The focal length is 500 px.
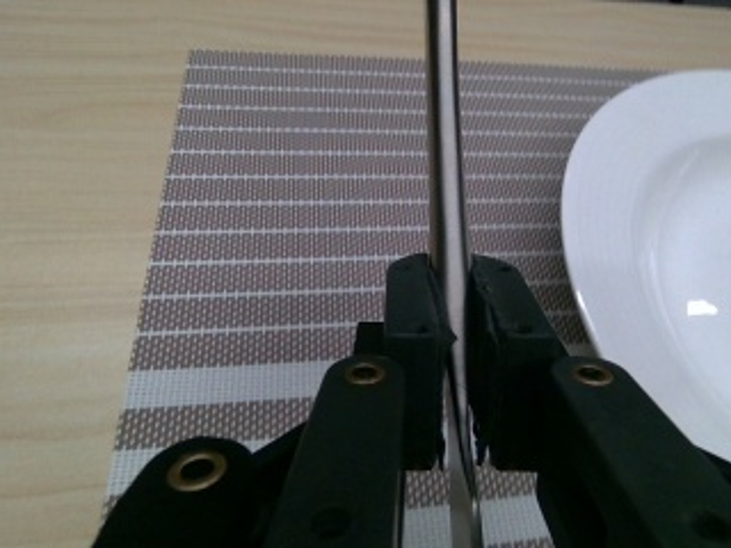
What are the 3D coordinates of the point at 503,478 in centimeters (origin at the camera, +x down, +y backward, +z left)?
(5.8, -13.8, -3.9)

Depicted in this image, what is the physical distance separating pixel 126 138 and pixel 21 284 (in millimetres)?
68

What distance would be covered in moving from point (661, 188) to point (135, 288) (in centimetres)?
18.9

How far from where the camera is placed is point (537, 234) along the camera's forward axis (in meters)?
0.189

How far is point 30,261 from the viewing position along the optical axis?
169mm

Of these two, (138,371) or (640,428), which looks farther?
(138,371)

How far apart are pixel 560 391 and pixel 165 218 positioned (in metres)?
0.155

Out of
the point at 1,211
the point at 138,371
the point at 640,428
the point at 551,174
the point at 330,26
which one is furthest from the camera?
the point at 330,26

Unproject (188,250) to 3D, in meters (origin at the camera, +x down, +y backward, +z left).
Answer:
(-0.008, -0.175, 0.060)

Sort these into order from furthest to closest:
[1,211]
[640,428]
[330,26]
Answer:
1. [330,26]
2. [1,211]
3. [640,428]

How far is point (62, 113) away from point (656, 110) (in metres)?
0.232

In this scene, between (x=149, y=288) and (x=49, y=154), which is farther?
(x=49, y=154)

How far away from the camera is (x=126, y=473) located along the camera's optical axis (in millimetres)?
138

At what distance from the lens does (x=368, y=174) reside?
198mm

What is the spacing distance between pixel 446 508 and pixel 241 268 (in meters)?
0.100

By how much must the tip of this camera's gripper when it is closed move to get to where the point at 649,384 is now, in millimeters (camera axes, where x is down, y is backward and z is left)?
(22, -13, -56)

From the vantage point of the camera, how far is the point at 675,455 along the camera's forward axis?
0.175 ft

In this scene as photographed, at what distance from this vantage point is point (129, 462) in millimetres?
140

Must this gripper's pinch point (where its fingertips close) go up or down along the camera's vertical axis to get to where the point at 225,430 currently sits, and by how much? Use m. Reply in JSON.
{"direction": "down", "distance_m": 0.037}

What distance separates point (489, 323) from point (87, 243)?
14.8cm

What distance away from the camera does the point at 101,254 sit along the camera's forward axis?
172 millimetres

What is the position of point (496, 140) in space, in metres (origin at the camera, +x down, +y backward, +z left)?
(-0.059, -0.214, -0.058)

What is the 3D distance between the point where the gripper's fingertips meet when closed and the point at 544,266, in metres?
0.084

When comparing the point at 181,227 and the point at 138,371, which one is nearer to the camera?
the point at 138,371

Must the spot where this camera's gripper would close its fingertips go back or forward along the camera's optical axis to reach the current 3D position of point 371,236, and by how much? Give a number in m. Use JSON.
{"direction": "forward", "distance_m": 0.071}

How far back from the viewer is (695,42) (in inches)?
10.64

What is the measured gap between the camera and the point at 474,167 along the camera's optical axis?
20.4cm
